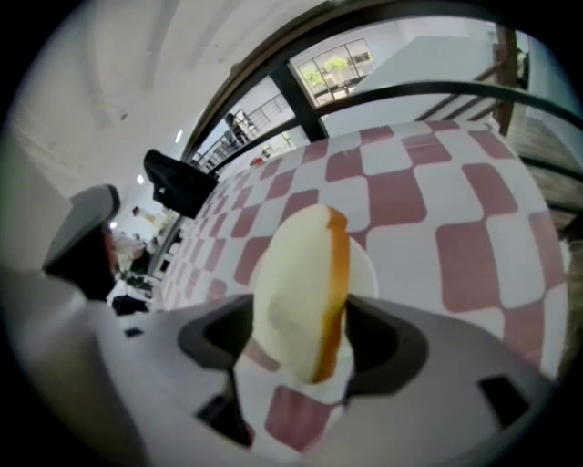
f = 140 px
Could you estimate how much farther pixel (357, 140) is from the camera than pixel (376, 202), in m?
approximately 0.075 meters

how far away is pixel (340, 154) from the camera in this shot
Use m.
approximately 0.227 meters

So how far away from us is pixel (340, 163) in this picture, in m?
approximately 0.215 meters

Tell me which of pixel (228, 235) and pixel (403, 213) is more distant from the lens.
pixel (228, 235)

